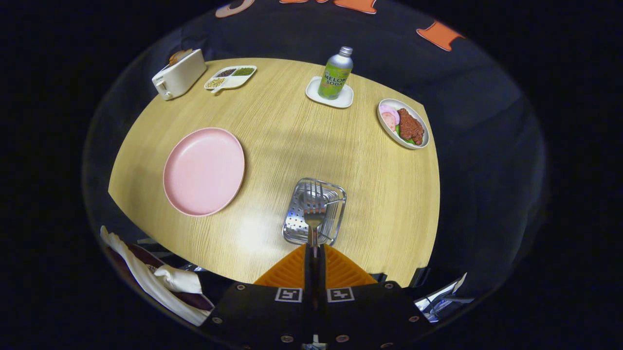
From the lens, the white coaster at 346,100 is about 15.3 inches away.
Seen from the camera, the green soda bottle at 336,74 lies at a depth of 10.9 inches.
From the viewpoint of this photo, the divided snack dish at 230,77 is 13.3 inches away.
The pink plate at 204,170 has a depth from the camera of 10.8 inches.
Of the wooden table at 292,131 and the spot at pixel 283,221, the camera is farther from the wooden table at 292,131.
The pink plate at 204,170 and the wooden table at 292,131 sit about 8.6 inches from each other.
